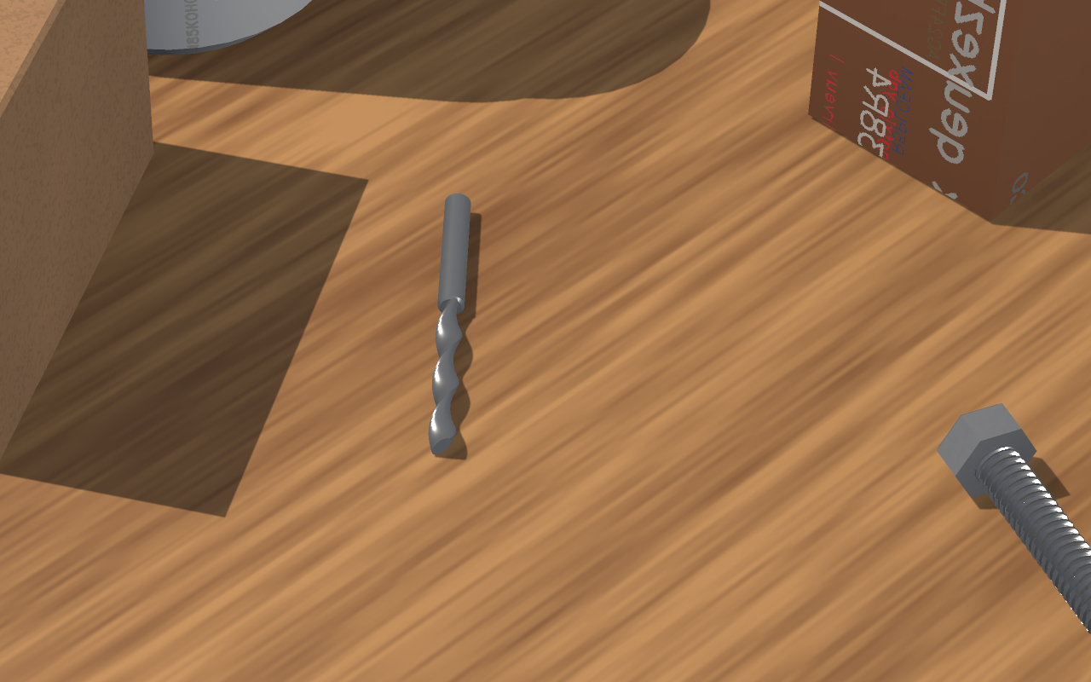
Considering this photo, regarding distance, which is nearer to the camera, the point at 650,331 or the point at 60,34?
the point at 60,34

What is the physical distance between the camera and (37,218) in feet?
1.750

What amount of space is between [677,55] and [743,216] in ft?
0.144

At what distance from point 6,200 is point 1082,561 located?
0.553ft

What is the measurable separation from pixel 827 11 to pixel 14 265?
0.148 meters

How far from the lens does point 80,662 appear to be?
0.508 metres

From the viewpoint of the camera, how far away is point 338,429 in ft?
1.789

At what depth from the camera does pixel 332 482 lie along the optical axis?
53.7 centimetres

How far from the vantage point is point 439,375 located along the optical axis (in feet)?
1.805

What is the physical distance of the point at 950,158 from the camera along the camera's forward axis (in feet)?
1.915

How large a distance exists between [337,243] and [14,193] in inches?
2.86

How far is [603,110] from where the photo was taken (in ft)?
1.983

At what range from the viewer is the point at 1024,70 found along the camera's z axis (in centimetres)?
56.6

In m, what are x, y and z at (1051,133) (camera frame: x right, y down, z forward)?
(0.085, -0.035, 0.586)

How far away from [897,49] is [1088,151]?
44 mm

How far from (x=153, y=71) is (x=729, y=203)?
0.105 metres

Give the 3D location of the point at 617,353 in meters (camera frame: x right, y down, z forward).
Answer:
(0.012, 0.002, 0.560)

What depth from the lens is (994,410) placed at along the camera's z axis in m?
0.534

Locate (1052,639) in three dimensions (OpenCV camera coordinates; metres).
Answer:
(0.075, 0.044, 0.517)

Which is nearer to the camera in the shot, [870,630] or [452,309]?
[870,630]
